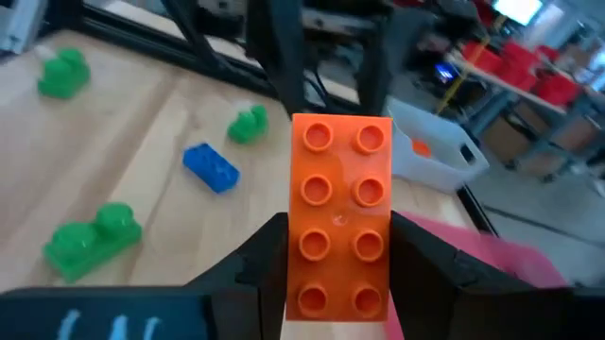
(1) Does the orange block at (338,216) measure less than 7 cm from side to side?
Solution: Yes
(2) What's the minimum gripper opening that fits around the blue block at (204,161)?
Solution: Around 3 cm
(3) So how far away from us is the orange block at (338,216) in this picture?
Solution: Around 9 cm
